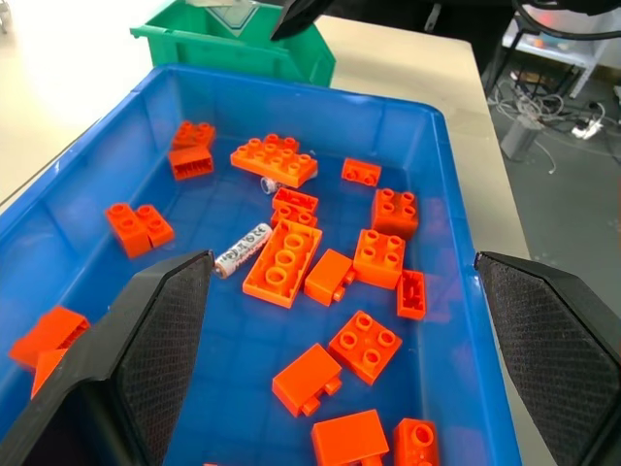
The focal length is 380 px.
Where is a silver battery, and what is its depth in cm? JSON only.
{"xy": [242, 249], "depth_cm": 23.7}
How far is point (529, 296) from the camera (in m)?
0.078
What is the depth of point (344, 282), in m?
0.240
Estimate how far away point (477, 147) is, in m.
0.396
